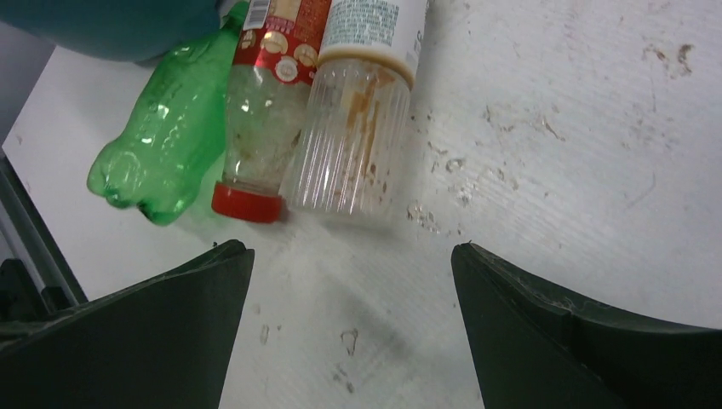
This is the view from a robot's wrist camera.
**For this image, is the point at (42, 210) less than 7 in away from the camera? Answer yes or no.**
No

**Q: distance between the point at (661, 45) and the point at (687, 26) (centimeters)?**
Approximately 1.2 cm

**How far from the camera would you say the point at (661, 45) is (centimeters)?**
Approximately 16.6 cm

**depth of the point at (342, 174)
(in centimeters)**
Approximately 17.5 cm

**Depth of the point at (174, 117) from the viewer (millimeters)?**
Approximately 230 mm

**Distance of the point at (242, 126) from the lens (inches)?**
Approximately 8.4 in

